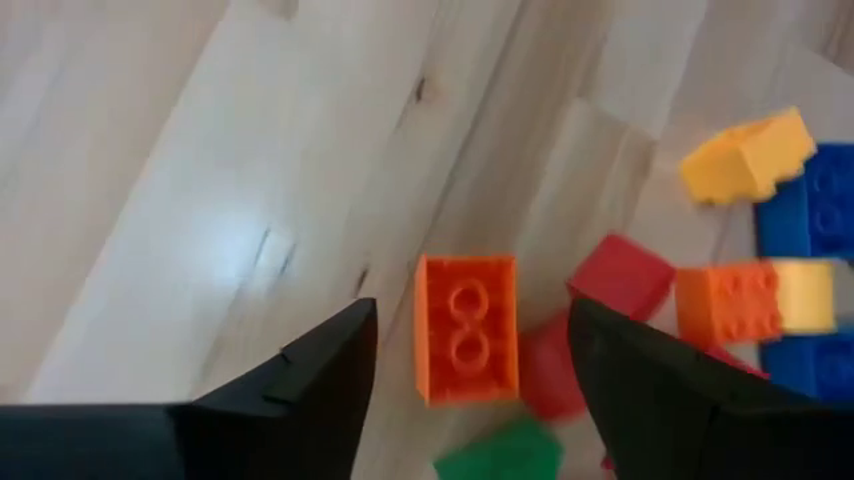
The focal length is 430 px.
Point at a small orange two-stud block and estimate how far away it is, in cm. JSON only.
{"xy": [466, 327], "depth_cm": 14.2}
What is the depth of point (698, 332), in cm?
17.2
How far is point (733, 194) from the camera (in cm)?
17.1
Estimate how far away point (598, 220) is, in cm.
17.8
